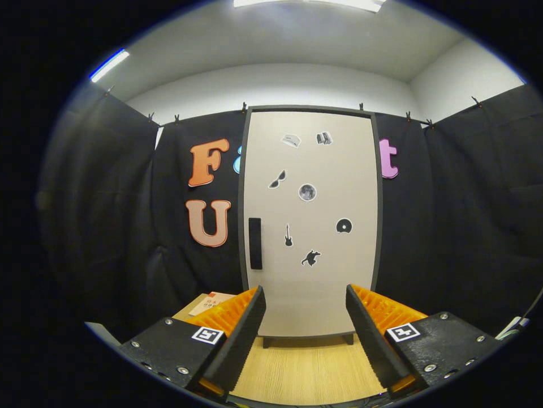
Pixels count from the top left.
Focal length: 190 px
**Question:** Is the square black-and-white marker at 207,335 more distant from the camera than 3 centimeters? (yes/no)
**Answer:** Yes.

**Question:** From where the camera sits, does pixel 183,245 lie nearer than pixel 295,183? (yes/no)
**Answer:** No.

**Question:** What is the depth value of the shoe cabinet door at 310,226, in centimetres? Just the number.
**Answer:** 30.7

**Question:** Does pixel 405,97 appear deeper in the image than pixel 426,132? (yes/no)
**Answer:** Yes.

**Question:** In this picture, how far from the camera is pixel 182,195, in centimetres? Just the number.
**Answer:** 90.6

